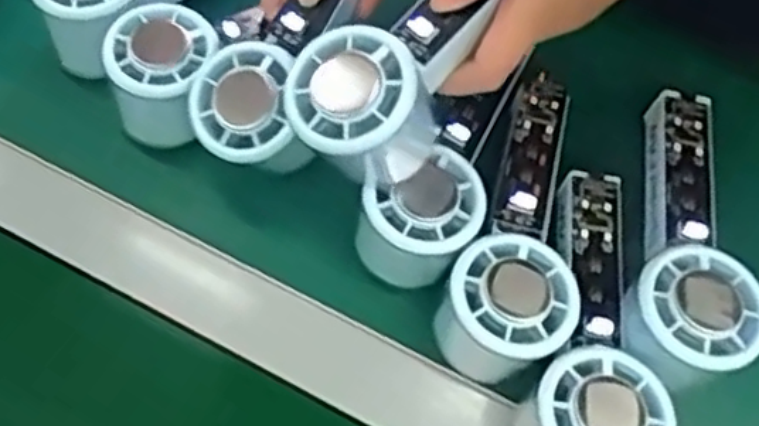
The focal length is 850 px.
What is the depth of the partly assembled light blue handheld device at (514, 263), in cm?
42.4
